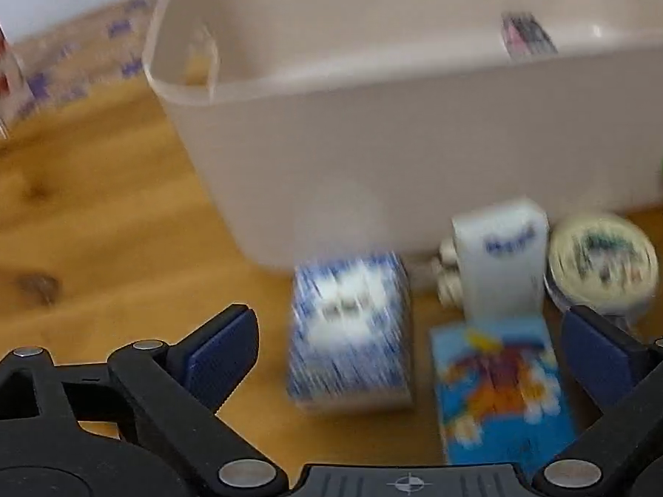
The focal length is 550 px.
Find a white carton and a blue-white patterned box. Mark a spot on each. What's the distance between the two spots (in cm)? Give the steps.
White carton: pixel (502, 263), depth ≈ 20.3 cm
Blue-white patterned box: pixel (350, 333), depth ≈ 21.7 cm
Gap across the image ≈ 6.6 cm
Depth gap = 21.7 - 20.3 = 1.4 cm
Total distance = √(gap across the image² + depth gap²) = √(6.6² + 1.4²) = 6.7 cm
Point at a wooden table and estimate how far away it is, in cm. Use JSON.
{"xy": [43, 228], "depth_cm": 30.2}
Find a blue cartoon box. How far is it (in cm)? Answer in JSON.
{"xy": [502, 389], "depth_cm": 19.4}
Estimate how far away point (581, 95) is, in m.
0.19
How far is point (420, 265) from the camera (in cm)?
25.2
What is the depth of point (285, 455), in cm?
20.2
